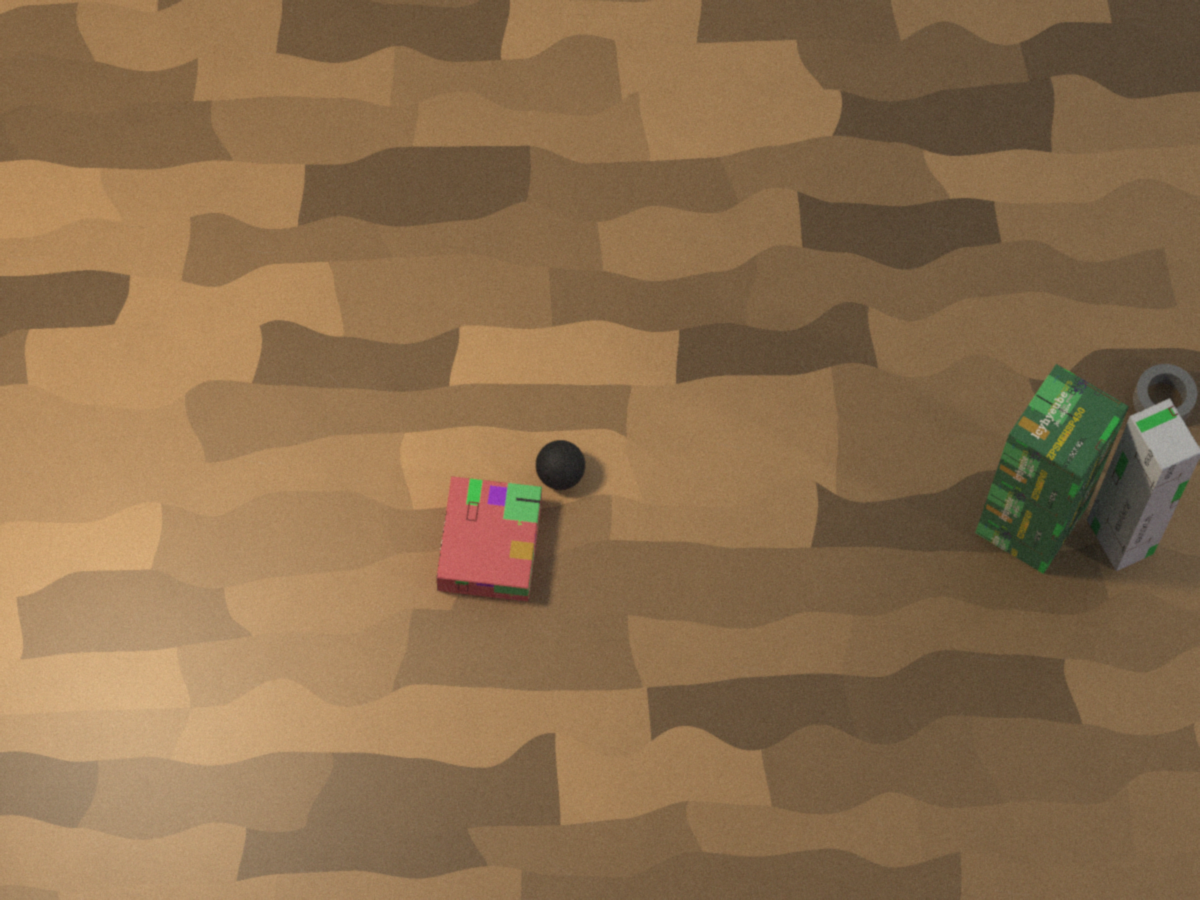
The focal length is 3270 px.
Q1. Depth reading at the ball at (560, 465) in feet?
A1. 8.4

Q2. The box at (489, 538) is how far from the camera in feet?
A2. 8.4

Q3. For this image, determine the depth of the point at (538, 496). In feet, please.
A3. 8.4

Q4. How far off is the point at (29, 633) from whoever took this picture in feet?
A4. 8.3

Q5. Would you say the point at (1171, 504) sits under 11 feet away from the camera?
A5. yes

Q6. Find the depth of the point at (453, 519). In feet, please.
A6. 8.4

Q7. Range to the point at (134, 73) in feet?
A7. 9.0

